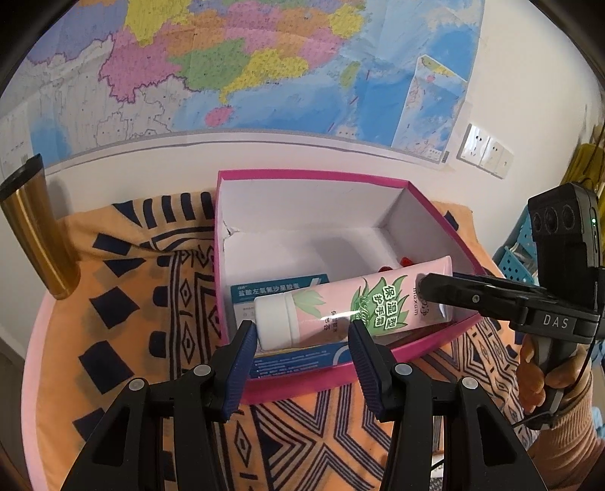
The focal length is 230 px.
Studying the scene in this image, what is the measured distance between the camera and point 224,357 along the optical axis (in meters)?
0.083

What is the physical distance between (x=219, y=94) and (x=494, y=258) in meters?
1.044

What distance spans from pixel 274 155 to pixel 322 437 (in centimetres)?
33.9

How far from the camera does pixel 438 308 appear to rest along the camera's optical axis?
141mm

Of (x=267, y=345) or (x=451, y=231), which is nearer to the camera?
(x=267, y=345)

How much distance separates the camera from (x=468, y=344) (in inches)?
10.16

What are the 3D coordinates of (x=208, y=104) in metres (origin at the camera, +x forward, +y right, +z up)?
(0.220, -0.116, 0.197)

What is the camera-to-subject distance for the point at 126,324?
202 millimetres

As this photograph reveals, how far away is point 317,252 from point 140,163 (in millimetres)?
284

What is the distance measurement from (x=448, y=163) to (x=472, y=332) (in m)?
0.318

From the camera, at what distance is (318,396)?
198mm

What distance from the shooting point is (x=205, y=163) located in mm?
277

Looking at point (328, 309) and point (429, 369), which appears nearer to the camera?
point (328, 309)

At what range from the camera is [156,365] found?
0.182 m

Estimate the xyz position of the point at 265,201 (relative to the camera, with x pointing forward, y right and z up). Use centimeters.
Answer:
(29.3, -4.9, 8.2)

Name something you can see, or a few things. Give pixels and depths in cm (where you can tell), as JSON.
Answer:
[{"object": "gold tumbler", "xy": [34, 234]}, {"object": "pink hand-cream tube", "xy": [363, 306], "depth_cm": 13.1}, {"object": "pink box", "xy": [303, 178], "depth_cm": 28.1}, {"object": "patterned orange cloth", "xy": [132, 302], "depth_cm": 22.3}]

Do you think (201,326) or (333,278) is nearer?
(201,326)

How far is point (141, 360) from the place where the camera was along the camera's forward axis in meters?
0.181
